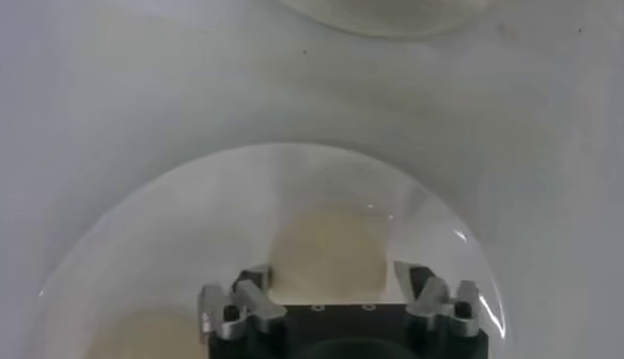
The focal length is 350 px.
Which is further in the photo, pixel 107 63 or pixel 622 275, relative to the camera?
pixel 622 275

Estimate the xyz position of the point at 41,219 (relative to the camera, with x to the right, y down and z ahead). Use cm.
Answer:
(-16.4, 2.4, 21.4)

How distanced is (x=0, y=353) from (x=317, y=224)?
20.4cm

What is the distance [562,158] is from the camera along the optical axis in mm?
281

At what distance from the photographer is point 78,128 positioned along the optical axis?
0.219 meters

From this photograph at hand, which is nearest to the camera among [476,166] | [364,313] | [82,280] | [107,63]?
[364,313]

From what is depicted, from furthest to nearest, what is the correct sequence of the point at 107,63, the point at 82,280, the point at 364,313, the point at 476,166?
the point at 476,166
the point at 107,63
the point at 82,280
the point at 364,313

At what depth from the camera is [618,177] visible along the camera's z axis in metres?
0.291

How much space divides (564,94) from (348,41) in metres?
0.185

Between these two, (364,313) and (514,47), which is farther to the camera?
(514,47)

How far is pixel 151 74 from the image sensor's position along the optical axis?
0.227m

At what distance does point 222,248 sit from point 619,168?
32.9 cm

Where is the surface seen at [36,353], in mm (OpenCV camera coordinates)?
(-154, 97, 194)

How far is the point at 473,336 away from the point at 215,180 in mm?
155

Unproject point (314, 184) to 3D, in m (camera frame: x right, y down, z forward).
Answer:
(0.002, 0.003, 0.222)

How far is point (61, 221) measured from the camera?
0.216 m

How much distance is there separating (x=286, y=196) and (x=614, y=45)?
305mm

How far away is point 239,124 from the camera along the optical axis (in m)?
0.236

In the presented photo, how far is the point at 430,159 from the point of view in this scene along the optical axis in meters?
0.260

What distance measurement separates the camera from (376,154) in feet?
0.828

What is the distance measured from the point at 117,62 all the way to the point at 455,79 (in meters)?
0.234

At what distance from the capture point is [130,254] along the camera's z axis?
208 millimetres

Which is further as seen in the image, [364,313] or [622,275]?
[622,275]
